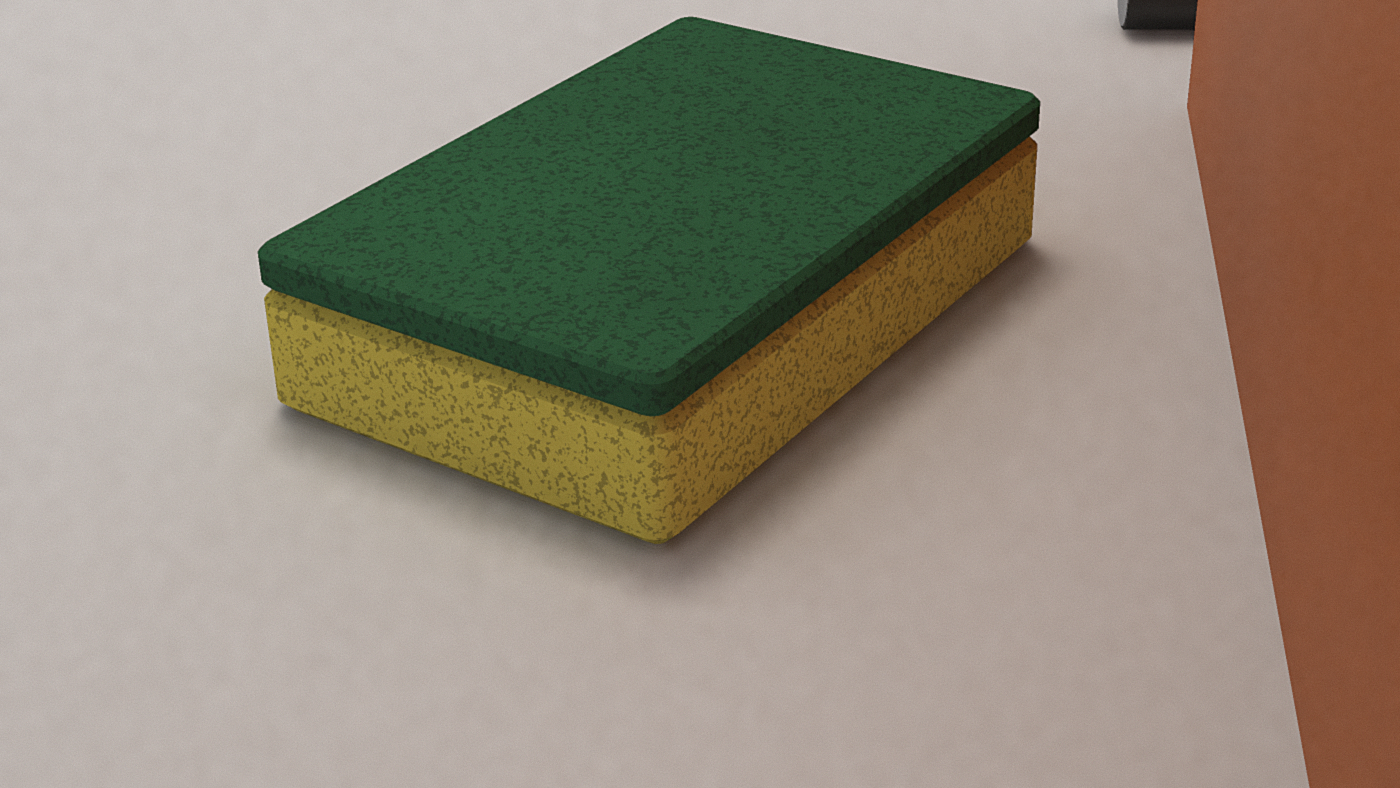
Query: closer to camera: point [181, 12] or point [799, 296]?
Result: point [799, 296]
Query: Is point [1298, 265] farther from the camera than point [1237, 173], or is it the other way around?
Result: point [1237, 173]
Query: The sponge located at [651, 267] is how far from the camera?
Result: 10.9 inches
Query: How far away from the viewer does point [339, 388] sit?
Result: 11.2 inches
